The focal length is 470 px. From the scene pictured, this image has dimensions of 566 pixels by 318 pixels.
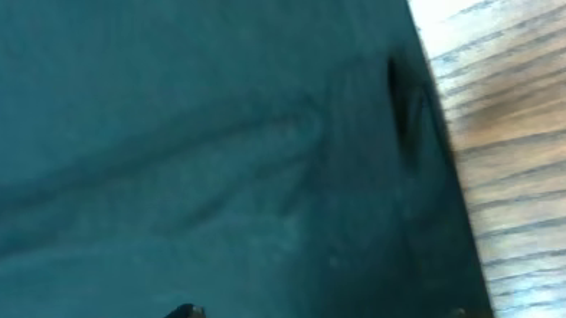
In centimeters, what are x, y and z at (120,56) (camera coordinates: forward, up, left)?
(16.0, 3.4, 5.3)

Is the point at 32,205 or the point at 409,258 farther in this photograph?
the point at 32,205

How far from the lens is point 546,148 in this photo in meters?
0.125

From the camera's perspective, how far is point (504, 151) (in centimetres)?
12.9

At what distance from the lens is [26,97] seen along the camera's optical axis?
0.574 ft

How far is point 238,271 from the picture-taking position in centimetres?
16.5

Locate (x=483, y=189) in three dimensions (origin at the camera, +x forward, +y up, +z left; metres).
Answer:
(0.133, -0.009, -0.059)

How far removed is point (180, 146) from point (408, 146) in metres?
0.075

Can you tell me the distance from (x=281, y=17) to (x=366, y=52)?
2.8 cm

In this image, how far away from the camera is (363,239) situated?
0.148 metres

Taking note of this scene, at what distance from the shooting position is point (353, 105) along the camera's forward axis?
0.139 metres

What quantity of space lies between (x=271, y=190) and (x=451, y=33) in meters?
0.073

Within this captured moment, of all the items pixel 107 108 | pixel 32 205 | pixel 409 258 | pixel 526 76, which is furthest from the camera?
pixel 32 205

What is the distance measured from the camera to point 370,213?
0.145 meters

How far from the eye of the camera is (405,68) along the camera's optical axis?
0.132 m

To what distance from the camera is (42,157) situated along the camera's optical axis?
0.587 feet

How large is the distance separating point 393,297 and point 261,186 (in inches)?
2.21

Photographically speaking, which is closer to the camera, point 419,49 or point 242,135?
point 419,49

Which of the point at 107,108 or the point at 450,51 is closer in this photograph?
the point at 450,51

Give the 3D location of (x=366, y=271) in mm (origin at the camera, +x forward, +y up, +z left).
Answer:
(150, -36, -27)

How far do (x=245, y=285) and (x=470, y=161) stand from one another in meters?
0.087

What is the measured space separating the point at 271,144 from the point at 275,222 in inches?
1.03

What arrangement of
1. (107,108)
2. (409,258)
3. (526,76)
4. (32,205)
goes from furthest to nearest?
1. (32,205)
2. (107,108)
3. (409,258)
4. (526,76)
